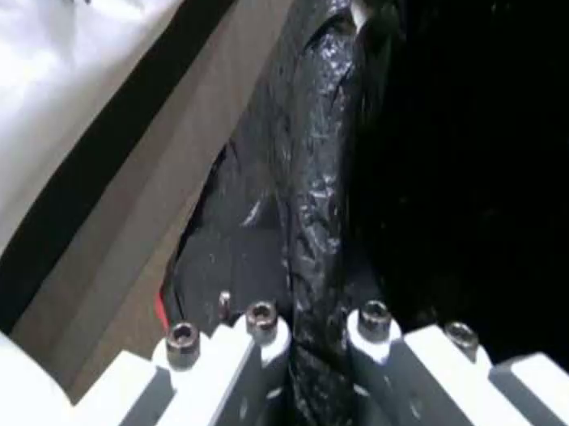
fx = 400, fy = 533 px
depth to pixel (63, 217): 36.7 centimetres
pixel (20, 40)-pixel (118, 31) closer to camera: Pixel (20, 40)
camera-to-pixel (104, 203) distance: 46.5 centimetres
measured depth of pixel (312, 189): 10.3 centimetres
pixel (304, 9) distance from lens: 12.3 centimetres
